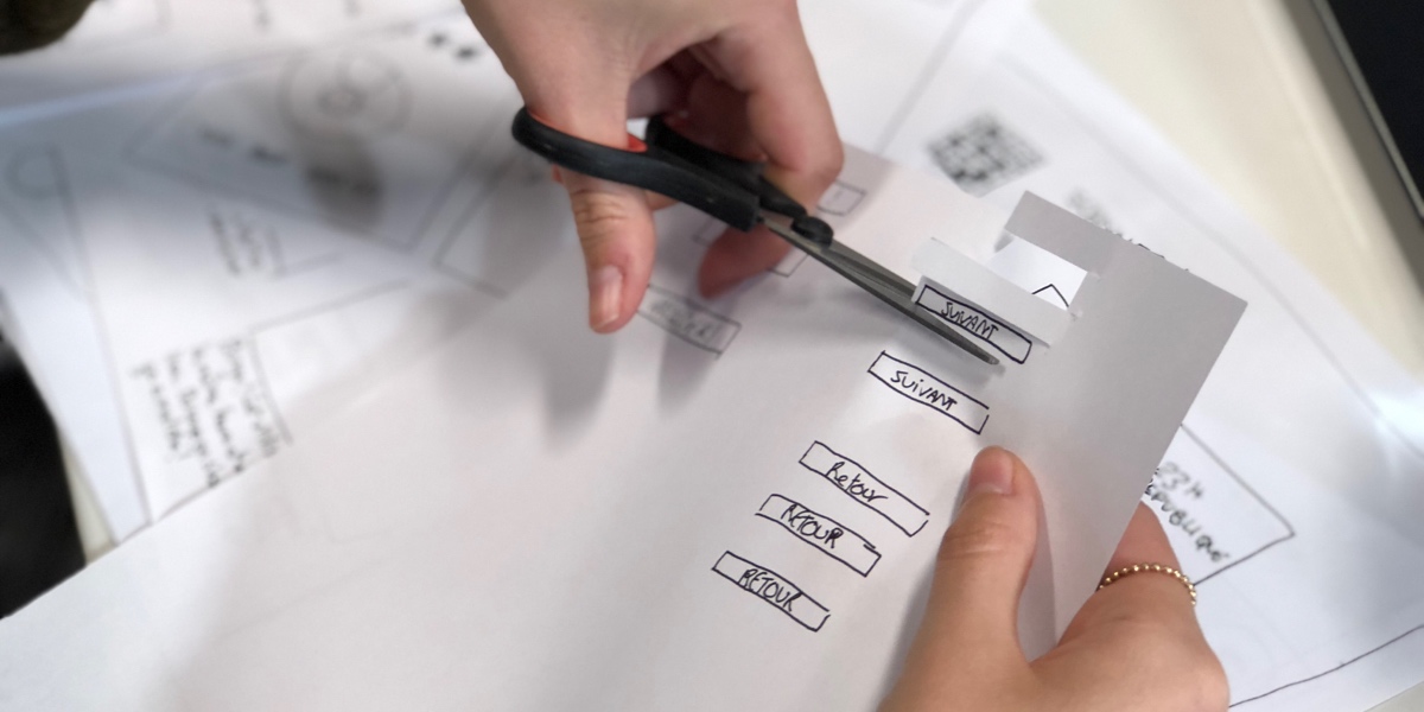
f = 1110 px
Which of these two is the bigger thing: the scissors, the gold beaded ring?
The scissors
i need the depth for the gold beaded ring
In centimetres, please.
Roughly 25.9 centimetres
